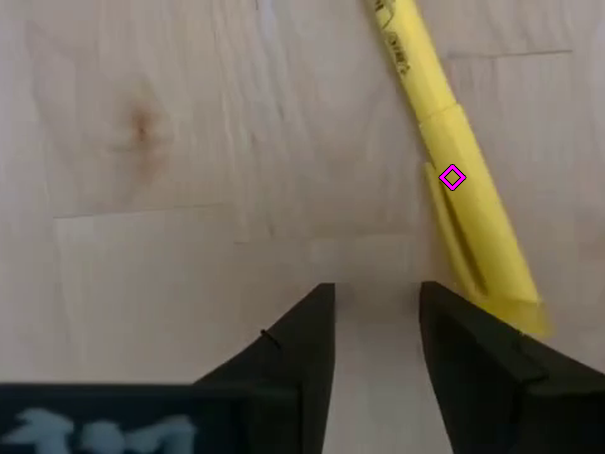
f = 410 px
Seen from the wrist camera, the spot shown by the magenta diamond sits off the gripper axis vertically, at 3.2 cm up.
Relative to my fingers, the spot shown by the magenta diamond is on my right.
